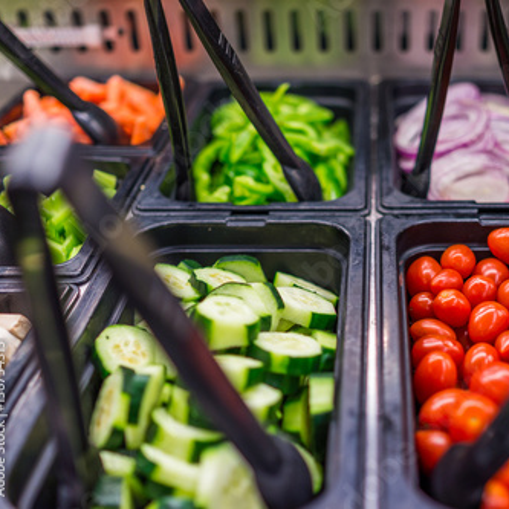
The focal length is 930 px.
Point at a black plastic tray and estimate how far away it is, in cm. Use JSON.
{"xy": [199, 136], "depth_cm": 74.5}
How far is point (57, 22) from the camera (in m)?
0.771
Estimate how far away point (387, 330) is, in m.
0.483
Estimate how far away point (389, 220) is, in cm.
57.9
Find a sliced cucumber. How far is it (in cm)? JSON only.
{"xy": [320, 410], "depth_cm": 44.8}
